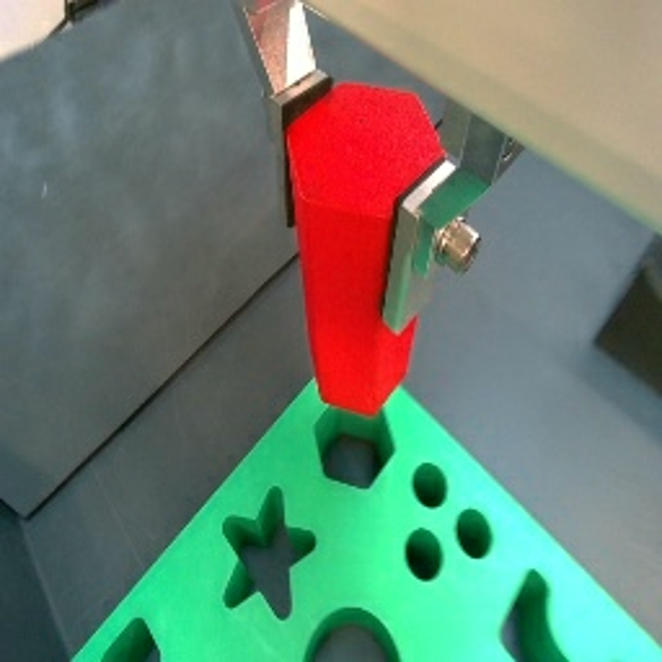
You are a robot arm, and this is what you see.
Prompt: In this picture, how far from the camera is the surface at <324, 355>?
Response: 16.2 cm

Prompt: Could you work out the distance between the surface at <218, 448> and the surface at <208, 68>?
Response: 24.7 cm

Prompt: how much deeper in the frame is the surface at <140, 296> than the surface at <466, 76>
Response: 26.5 cm

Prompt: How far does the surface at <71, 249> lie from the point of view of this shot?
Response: 30.8 cm

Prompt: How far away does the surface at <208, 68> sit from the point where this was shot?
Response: 35.4 cm

